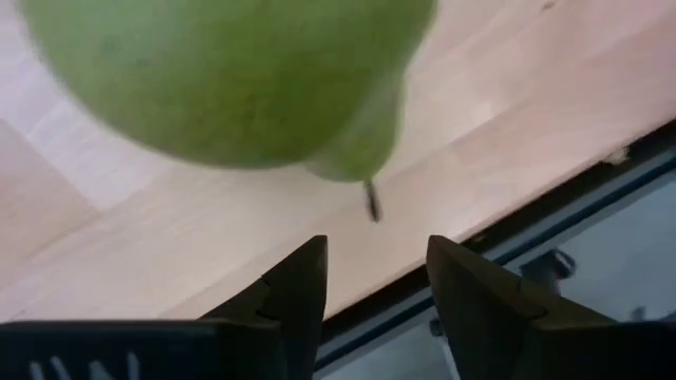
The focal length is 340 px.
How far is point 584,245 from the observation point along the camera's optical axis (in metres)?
0.166

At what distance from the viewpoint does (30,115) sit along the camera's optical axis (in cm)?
9.5

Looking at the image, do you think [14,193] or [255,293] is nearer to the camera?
[255,293]

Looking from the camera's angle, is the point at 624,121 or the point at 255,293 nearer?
the point at 255,293

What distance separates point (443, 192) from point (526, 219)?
0.048 meters

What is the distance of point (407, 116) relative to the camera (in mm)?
120

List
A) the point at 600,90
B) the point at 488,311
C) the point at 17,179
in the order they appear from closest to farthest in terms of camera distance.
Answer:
the point at 488,311 → the point at 17,179 → the point at 600,90

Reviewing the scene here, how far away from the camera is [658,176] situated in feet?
0.516

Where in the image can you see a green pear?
(233, 73)

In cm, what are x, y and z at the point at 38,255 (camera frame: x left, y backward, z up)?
(10.1, -11.2, -2.1)

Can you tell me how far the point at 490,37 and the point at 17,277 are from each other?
179mm

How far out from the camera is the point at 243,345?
0.043m

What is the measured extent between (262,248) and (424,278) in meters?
0.075

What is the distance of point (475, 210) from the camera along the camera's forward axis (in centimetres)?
14.6

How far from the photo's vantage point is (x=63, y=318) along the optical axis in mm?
124

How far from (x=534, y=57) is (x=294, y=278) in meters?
0.114

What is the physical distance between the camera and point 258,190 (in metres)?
0.120

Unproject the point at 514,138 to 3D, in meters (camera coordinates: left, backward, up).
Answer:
(-0.069, -0.134, 0.021)
